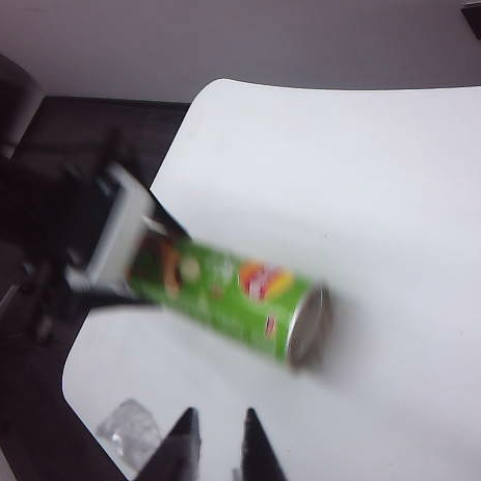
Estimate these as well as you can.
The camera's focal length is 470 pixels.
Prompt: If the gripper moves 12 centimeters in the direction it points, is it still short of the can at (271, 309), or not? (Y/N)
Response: Y

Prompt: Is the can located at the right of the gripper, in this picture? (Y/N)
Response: Y

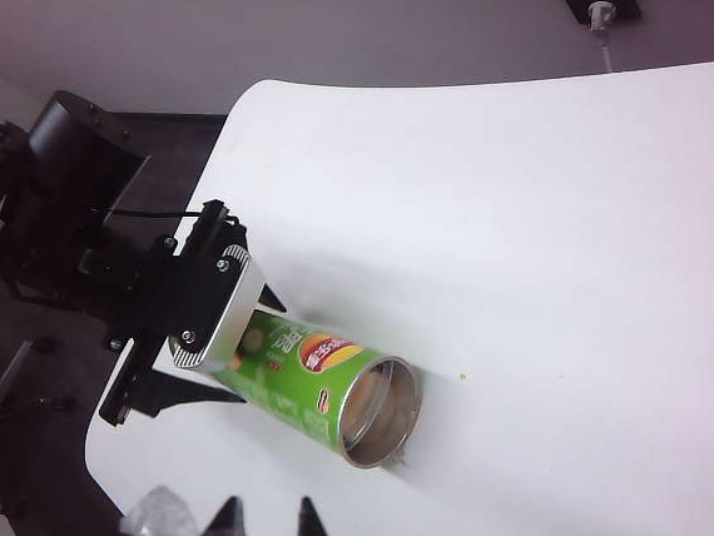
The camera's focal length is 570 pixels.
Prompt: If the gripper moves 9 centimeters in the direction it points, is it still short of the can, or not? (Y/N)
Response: Y

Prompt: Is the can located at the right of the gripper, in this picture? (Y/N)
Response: Y

